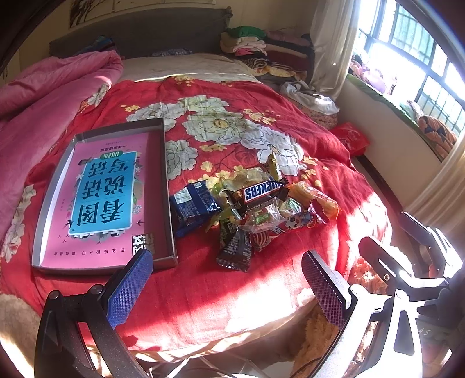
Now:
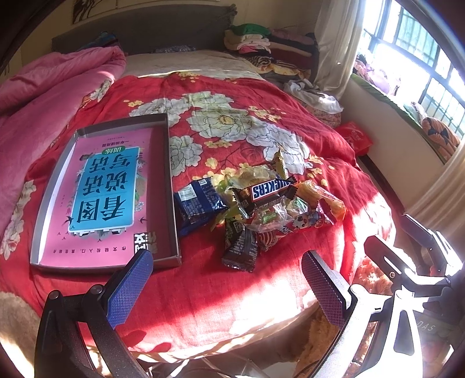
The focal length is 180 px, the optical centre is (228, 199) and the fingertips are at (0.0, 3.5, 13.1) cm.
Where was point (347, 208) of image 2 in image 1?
[341, 208]
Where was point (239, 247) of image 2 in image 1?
[233, 248]
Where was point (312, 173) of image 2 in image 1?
[306, 174]
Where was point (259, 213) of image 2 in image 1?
[252, 214]
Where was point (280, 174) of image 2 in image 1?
[273, 176]
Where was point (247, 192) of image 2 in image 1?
[240, 194]
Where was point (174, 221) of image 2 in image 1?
[170, 223]
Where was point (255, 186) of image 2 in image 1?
[247, 188]
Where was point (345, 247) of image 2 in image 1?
[339, 247]
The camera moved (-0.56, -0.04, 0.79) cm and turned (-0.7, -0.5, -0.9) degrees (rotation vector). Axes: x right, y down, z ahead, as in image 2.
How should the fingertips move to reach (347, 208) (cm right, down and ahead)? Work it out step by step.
In image 1: (341, 208)
Lens distortion: too large to triangulate
Estimated depth: about 27.6 cm
Right of the camera: about 21.7 cm
Down from the camera: about 1.6 cm
From the fingertips = (right, down, depth) - fingertips = (21.7, 1.6, 27.6) - (0.0, 3.5, 13.1) = (21.7, -1.9, 14.5) cm
Between the fingers? no
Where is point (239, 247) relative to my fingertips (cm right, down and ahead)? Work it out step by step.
In image 1: (233, 248)
Lens distortion: small
Without the rotation = (233, 248) rotated by (0.7, 0.5, 0.9) degrees = (234, 246)
Disparity in x = 234 - 239 = -5 px, too small to triangulate
Estimated depth: about 19.5 cm
Right of the camera: about 1.2 cm
Down from the camera: about 5.4 cm
From the fingertips = (right, down, depth) - fingertips = (1.2, 5.4, 19.5) - (0.0, 3.5, 13.1) = (1.2, 1.9, 6.4) cm
Between the fingers? no
